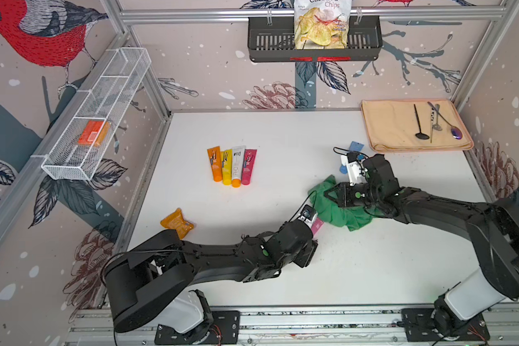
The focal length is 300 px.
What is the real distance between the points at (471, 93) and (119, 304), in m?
1.257
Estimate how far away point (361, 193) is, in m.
0.790
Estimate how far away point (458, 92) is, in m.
1.198
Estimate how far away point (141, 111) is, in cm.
111.9
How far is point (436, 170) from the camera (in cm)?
106.8
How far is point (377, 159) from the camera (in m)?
0.754
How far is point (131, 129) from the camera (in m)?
1.035
